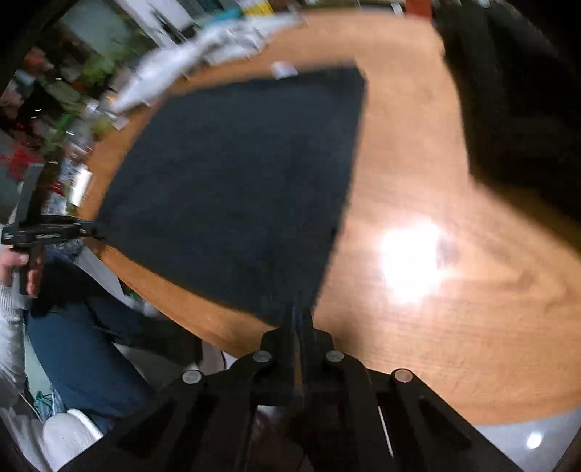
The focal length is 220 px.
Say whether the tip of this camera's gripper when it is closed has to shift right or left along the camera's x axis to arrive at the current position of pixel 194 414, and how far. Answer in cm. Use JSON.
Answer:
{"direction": "left", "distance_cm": 3.0}

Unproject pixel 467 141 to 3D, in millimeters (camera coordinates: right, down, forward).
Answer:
(171, -107, 146)

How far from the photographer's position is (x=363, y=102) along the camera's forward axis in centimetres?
18.7

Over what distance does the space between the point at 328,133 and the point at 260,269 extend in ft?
0.449

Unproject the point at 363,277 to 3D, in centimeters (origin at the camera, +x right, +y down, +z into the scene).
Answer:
(5.1, 1.7, 14.9)

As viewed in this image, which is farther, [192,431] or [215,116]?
[215,116]

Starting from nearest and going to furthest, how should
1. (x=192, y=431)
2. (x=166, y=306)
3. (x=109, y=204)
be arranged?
(x=192, y=431)
(x=166, y=306)
(x=109, y=204)

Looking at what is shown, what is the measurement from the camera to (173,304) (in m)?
0.189

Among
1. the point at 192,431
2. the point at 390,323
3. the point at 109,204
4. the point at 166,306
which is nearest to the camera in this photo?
the point at 192,431

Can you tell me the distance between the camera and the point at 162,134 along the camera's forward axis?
0.268 meters

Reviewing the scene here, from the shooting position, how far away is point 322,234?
0.538ft

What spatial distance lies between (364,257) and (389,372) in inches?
3.34

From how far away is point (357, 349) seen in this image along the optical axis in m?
0.138

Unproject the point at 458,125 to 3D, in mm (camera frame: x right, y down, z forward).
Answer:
(171, -129, 152)

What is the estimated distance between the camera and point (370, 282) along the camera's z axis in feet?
0.483

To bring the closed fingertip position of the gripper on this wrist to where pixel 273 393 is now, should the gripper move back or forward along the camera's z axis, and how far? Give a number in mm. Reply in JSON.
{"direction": "back", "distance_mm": 66}

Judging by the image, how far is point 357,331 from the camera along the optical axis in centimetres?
14.2

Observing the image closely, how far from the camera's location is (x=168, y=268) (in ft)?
0.642

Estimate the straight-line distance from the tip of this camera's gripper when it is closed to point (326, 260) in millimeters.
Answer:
49

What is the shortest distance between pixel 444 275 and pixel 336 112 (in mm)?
180

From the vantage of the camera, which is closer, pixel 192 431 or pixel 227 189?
pixel 192 431

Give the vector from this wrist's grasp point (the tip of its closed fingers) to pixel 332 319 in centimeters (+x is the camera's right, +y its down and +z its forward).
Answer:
(2.8, 1.0, 1.9)

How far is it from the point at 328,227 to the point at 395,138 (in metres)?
0.108

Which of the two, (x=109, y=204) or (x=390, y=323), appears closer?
(x=390, y=323)

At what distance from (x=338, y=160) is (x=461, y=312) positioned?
15.6 cm

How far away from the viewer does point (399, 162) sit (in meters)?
0.161
